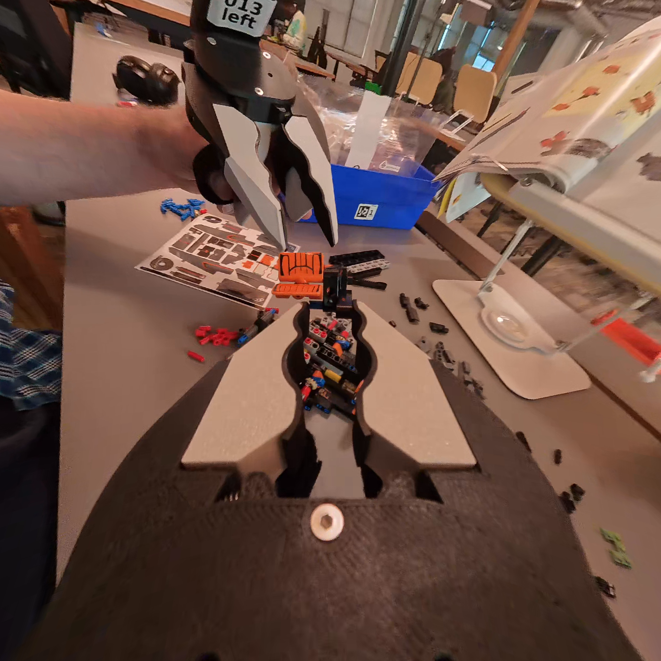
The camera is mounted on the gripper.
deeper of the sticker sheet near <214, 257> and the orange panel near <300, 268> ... The sticker sheet.
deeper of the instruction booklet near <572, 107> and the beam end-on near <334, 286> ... The instruction booklet.
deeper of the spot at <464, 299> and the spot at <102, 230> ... The spot at <464, 299>.
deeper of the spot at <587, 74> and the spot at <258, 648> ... The spot at <587, 74>.
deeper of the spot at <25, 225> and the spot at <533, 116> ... The spot at <25, 225>.
